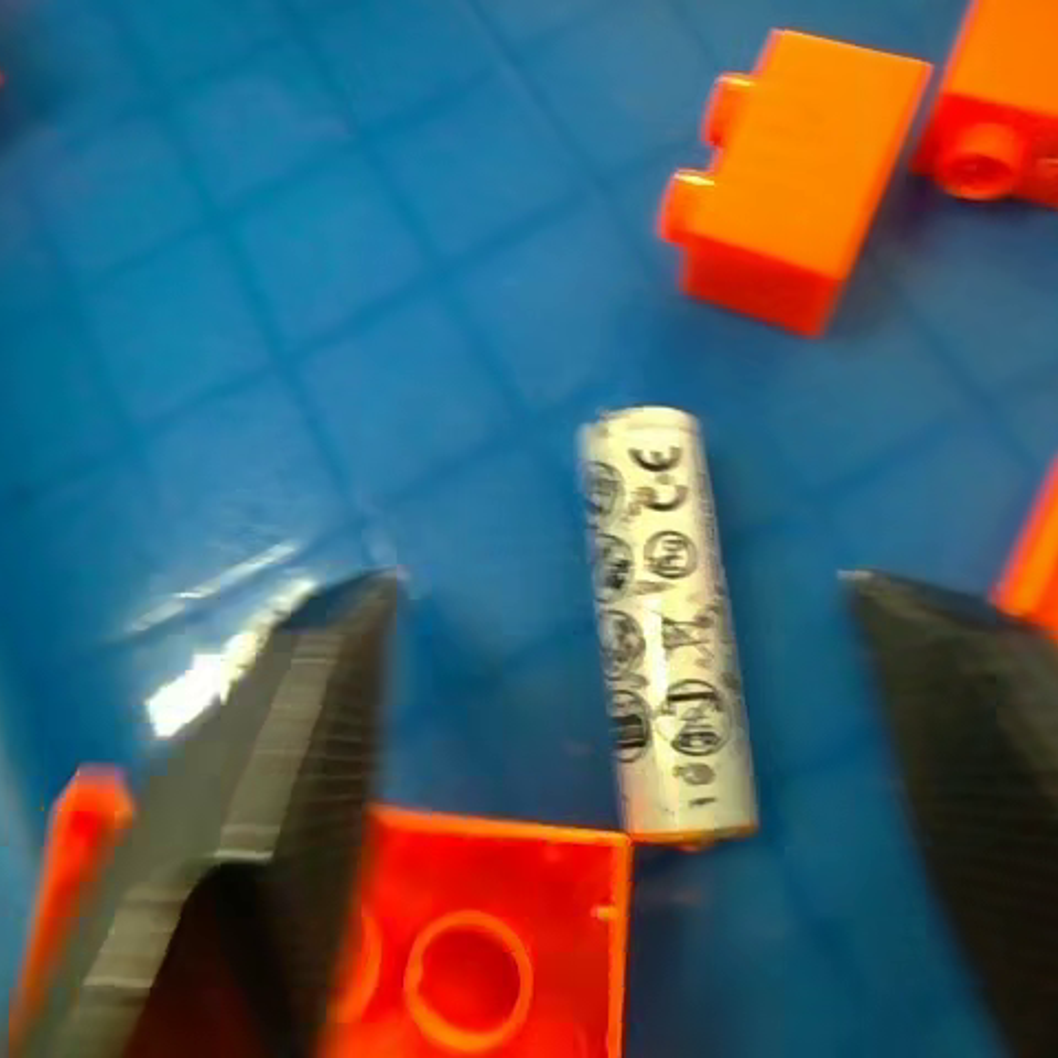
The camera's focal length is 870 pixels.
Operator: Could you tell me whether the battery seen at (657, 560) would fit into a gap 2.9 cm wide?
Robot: Yes.
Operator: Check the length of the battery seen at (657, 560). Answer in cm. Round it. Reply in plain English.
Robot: Approximately 5 cm.
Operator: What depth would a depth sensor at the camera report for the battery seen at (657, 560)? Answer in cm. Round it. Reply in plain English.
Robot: About 11 cm.
